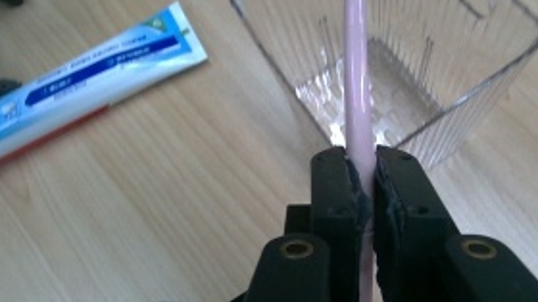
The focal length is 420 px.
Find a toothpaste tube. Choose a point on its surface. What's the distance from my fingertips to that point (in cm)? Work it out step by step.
Where the fingertips would meet: pixel (357, 181), depth ≈ 11.2 cm
Toothpaste tube: pixel (156, 49), depth ≈ 30.0 cm
Ahead = object depth − fingertip depth = 30.0 − 11.2 = 18.8 cm
Right of the fingertips ≈ -13.0 cm
Down from the fingertips ≈ -8.5 cm
Straight-line distance = √(ahead² + right² + down²) = √(18.8² + (-13.0)² + (-8.5)²) = 24.4 cm
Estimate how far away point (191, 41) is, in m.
0.306
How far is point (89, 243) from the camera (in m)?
0.277
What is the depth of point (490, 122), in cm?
26.6
